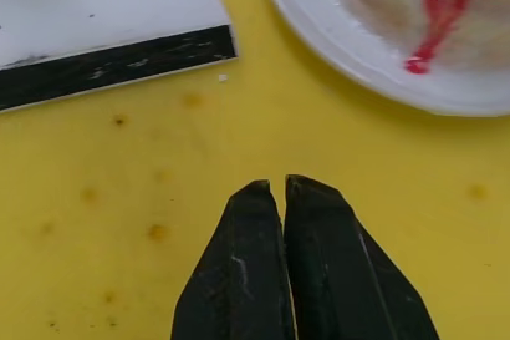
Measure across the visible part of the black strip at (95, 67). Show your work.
Actual span ≈ 1.1 cm
Endpoints: (92, 52), (100, 87)
Span in the image = √((100 - 92)² + (87 - 52)²) = 36 px
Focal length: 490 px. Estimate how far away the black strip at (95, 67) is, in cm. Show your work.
Distance from the camera = focal length × actual span / span in the image = 490 × 1.1 / 36 = 15.0 cm
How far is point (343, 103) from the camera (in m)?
0.162
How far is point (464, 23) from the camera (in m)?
0.138
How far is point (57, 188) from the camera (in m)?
0.135
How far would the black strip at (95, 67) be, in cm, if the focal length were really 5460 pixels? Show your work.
Distance from the camera = focal length × actual span / span in the image = 5460 × 1.1 / 36 = 166.8 cm
